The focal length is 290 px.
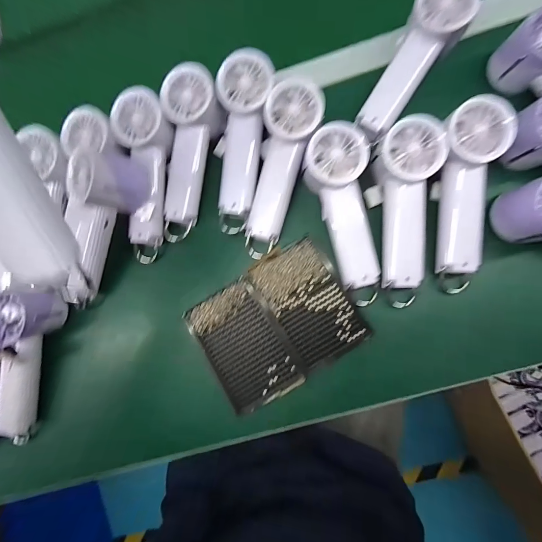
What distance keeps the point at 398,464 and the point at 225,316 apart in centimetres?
37.6

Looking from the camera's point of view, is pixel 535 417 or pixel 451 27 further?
pixel 535 417

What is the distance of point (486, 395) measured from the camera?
1.999 feet

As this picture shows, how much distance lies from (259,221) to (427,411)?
0.99 metres

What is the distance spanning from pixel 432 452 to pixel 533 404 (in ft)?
1.10

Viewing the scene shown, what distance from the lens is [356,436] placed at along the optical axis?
0.46 metres

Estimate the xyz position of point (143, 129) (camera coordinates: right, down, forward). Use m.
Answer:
(-0.150, -0.167, 0.344)

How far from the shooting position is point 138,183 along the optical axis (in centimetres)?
35.5

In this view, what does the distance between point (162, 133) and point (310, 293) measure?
262 millimetres

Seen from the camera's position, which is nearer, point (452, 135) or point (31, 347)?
point (452, 135)

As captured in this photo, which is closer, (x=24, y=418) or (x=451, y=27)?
(x=451, y=27)

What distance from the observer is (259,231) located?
1.172ft

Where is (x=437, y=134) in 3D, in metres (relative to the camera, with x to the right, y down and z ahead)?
(0.171, -0.141, 0.300)

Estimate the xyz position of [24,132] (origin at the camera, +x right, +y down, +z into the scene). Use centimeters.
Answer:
(-28.8, -16.2, 34.1)

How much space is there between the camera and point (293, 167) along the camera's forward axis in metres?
0.35

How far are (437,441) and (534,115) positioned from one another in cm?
101.4

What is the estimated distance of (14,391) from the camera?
35.7cm

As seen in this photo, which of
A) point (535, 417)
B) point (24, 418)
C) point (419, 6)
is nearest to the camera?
point (419, 6)

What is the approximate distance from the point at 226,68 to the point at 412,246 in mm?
287

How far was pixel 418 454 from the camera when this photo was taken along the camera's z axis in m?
0.97

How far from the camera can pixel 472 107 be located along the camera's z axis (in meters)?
0.29

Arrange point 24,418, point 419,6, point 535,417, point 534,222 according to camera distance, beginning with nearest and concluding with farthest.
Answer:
point 534,222, point 419,6, point 24,418, point 535,417

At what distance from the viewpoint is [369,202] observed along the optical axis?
0.35 metres
